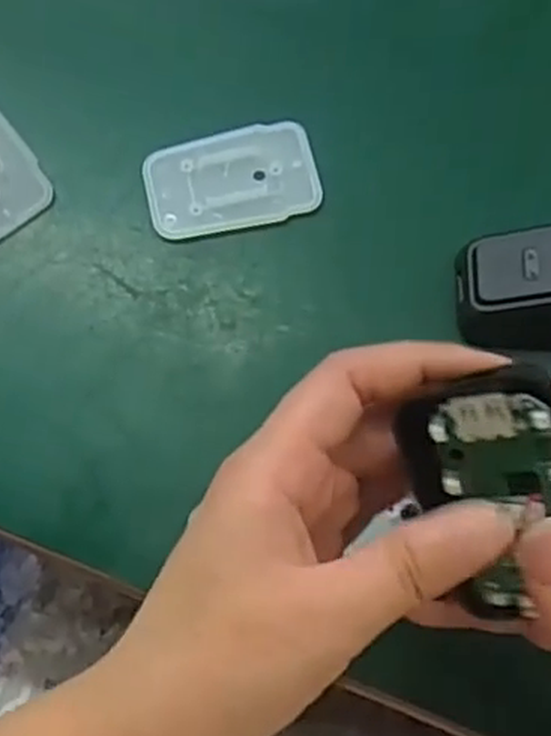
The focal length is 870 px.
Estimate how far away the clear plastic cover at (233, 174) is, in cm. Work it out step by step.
Edges: (146, 200), (316, 166)
Actual size ≈ 7.1 cm
Size in the image = √((316 - 146)² + (200 - 166)²) = 173 px
Depth = focal length × actual size / size in the image = 870 × 7.1 / 173 = 35.7 cm
